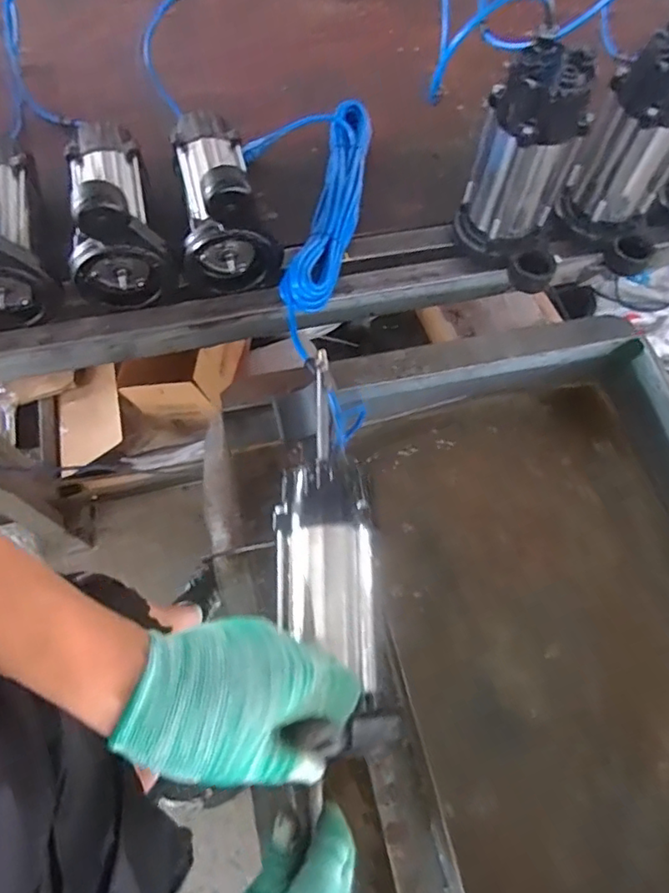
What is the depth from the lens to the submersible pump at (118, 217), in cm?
69.2
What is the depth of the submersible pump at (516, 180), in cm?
67.7
